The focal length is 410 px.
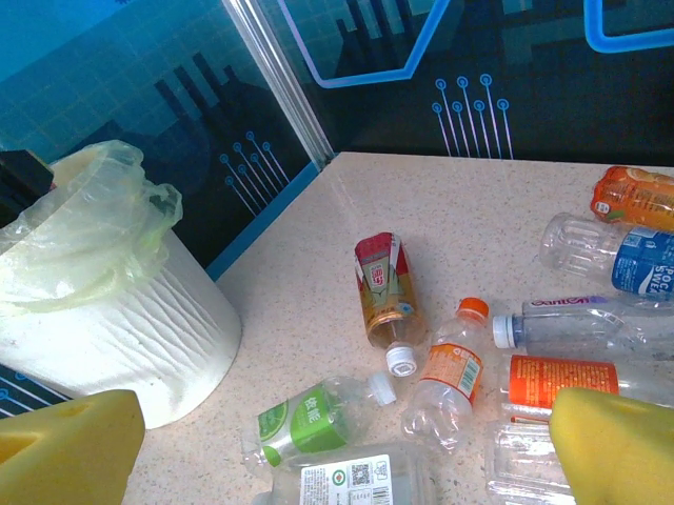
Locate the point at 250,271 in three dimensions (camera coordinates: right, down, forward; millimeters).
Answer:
(-153, 26, 715)

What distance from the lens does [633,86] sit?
1.543 feet

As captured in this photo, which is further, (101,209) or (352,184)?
(352,184)

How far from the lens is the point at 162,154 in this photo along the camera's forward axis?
2.336ft

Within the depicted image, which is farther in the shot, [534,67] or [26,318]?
[534,67]

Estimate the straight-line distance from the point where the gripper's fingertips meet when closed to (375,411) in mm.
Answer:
368

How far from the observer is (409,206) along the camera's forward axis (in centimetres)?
65.4

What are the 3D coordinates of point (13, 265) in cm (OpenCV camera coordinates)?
(-28.6, 0.8, 35.8)

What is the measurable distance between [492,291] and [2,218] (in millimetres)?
513

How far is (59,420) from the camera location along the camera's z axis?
0.075 meters

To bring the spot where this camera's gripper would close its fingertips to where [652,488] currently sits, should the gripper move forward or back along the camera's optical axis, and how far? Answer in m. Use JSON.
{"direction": "back", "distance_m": 0.028}

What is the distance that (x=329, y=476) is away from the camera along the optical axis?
0.353 meters

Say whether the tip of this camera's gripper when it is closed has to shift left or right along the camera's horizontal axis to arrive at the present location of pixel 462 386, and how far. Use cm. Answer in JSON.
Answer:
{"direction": "right", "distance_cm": 10.8}

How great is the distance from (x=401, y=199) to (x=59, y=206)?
0.471m

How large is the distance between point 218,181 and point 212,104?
0.460 ft

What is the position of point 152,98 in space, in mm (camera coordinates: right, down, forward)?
(-311, -264, 682)

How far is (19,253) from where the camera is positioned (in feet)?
1.175

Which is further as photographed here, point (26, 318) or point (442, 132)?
point (442, 132)

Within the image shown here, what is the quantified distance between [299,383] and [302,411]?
9.8 centimetres

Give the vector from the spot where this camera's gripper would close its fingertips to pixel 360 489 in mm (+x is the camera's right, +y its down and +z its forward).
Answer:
(17, 156, 242)

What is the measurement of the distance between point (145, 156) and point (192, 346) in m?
0.364

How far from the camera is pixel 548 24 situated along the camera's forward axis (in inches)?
18.82

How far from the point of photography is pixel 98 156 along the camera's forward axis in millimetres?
440

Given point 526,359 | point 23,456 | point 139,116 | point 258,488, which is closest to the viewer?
point 23,456

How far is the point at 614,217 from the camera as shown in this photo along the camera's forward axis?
1.428ft

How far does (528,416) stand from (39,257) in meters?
0.439

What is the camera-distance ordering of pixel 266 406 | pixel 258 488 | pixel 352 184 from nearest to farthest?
1. pixel 258 488
2. pixel 266 406
3. pixel 352 184
